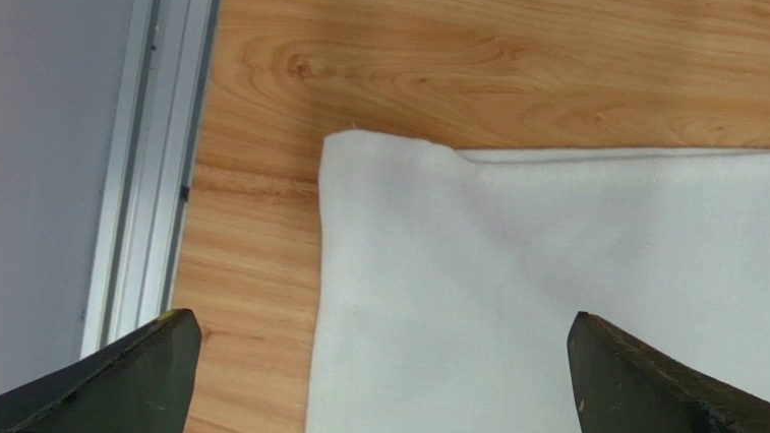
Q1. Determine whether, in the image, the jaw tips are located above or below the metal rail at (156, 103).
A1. below

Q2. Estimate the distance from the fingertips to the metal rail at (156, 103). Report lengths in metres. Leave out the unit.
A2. 0.210

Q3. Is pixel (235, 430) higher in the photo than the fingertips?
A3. no

